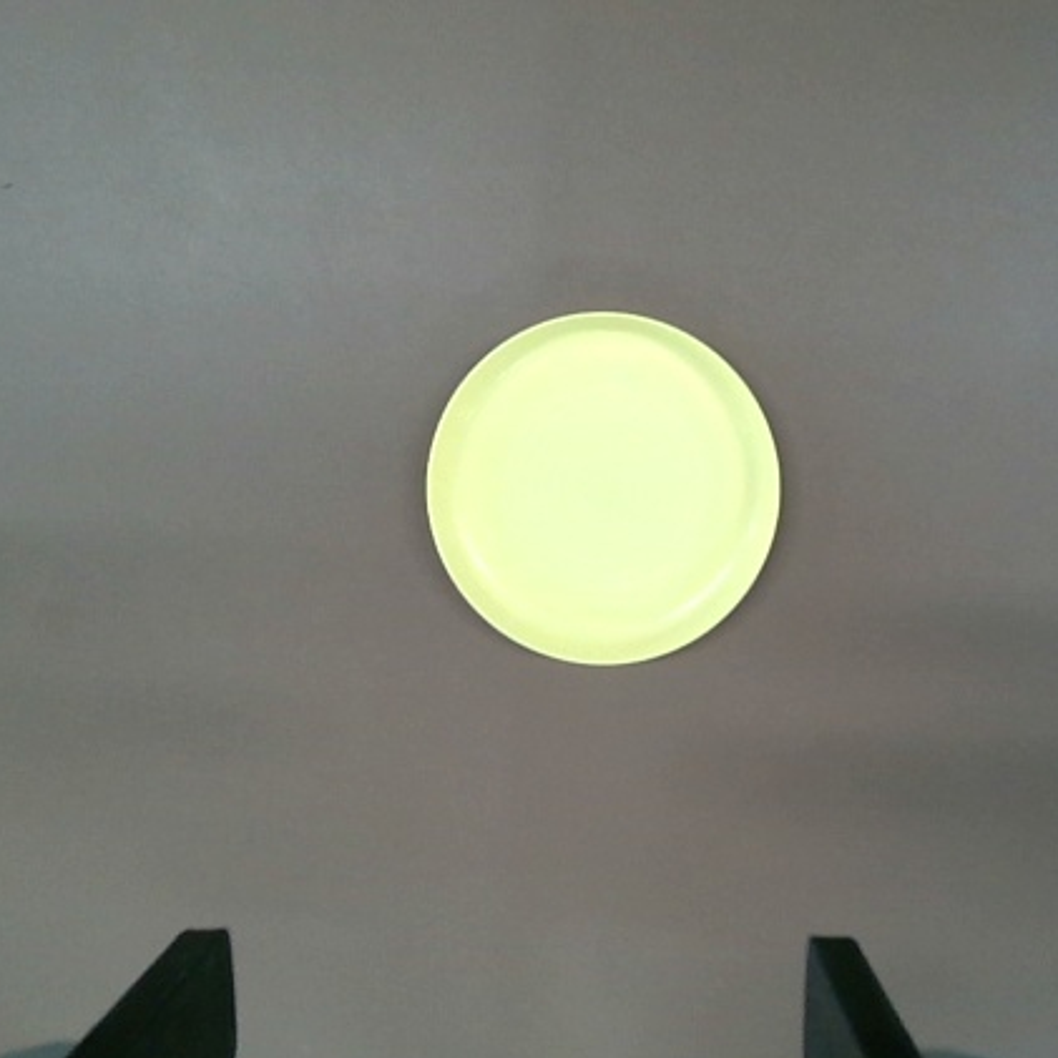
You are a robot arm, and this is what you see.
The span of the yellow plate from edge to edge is 18.6 centimetres.
